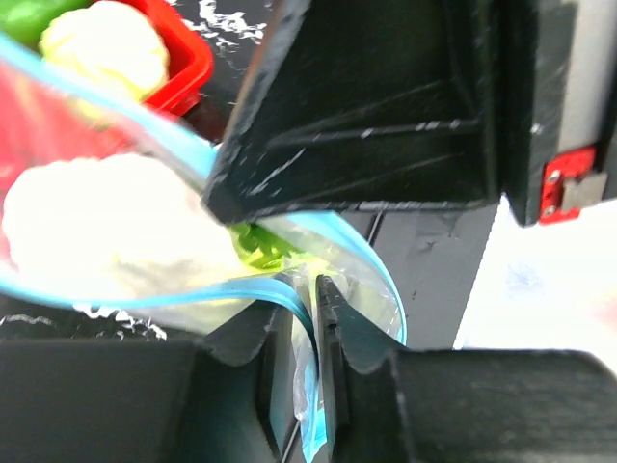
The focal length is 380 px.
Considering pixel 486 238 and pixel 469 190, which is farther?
pixel 486 238

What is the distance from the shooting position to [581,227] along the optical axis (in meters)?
0.43

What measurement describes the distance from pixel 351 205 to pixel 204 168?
4.6 cm

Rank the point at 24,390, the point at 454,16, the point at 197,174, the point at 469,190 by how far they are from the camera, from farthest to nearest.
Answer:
1. the point at 197,174
2. the point at 469,190
3. the point at 454,16
4. the point at 24,390

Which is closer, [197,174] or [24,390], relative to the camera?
[24,390]

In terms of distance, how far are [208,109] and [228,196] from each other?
299 mm

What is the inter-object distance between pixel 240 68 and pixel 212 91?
0.125 feet

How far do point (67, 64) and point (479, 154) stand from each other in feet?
1.01

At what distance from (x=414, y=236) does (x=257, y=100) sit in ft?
1.10

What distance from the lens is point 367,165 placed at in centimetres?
9.9

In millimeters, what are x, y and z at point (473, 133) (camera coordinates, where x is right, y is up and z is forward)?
(35, 22, 80)

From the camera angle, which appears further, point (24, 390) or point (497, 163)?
point (497, 163)

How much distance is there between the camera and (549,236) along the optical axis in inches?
16.55

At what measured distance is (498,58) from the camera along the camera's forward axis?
62 mm

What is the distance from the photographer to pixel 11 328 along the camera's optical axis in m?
0.33

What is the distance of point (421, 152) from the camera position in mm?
96

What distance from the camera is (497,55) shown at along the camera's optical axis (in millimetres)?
62

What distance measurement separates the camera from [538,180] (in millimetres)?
70

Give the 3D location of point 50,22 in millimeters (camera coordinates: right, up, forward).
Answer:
(-207, 169, 297)

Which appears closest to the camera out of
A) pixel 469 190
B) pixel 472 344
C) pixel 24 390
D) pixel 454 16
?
pixel 24 390

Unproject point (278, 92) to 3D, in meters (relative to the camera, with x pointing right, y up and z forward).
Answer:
(-0.007, 0.031, 0.083)

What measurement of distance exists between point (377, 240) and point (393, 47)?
12.60 inches

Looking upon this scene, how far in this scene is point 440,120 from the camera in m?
0.08
